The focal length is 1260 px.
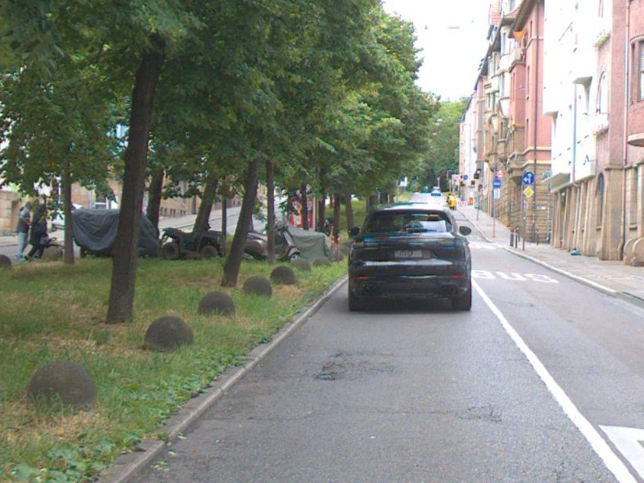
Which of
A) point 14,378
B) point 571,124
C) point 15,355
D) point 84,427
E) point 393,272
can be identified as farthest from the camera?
point 571,124

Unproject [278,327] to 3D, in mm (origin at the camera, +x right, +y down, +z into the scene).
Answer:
(-535, 1045, 16208)

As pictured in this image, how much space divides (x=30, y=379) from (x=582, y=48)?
133 ft

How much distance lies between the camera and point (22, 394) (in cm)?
922

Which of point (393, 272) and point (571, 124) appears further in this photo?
point (571, 124)

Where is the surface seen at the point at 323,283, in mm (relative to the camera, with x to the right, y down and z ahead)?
(41, 817, 25812)

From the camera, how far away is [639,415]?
9998 mm

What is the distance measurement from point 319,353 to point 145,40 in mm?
3921

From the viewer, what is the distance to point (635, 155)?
1661 inches

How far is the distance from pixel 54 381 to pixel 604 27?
4021 centimetres

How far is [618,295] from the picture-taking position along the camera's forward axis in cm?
2566

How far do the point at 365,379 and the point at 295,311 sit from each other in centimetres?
700

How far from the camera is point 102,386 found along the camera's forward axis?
961cm

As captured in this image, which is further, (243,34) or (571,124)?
(571,124)

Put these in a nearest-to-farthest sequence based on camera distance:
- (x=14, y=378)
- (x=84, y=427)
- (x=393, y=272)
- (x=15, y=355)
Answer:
(x=84, y=427), (x=14, y=378), (x=15, y=355), (x=393, y=272)

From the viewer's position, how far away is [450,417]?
956 cm

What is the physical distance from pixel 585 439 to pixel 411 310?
11.6 m

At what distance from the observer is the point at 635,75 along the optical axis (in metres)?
37.8

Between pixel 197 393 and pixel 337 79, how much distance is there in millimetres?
16142

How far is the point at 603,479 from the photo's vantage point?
293 inches

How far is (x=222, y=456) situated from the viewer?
26.5 ft

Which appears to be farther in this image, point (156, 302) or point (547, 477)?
point (156, 302)

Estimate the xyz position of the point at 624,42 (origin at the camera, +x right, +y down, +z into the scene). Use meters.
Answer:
(10.74, -6.76, 43.81)
